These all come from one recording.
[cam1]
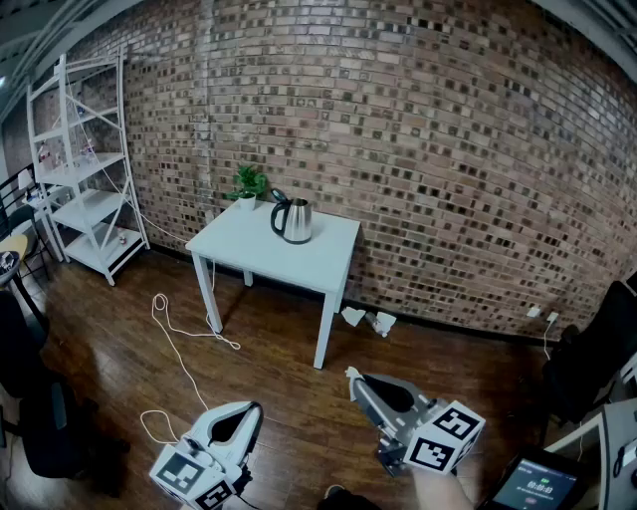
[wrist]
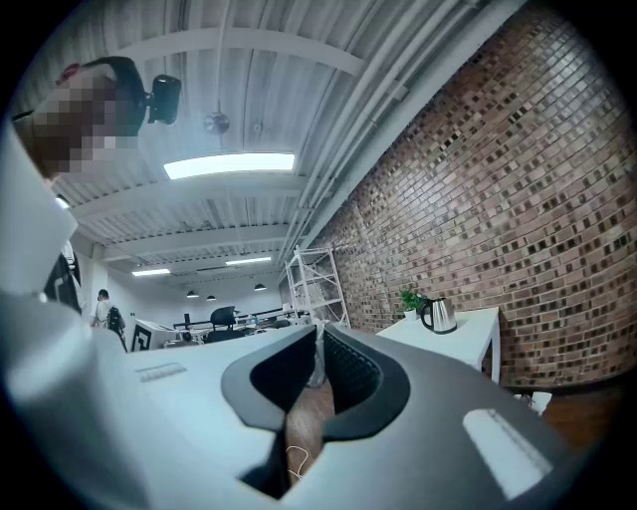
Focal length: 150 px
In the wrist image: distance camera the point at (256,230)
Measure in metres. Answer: 3.27 m.
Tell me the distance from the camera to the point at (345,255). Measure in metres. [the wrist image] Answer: 2.26 m.
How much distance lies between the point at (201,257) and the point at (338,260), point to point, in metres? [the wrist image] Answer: 4.40 m.
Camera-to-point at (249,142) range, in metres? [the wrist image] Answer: 1.43 m.
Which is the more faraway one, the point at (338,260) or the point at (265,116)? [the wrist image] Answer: The point at (338,260).
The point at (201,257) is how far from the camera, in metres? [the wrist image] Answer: 4.04 m.
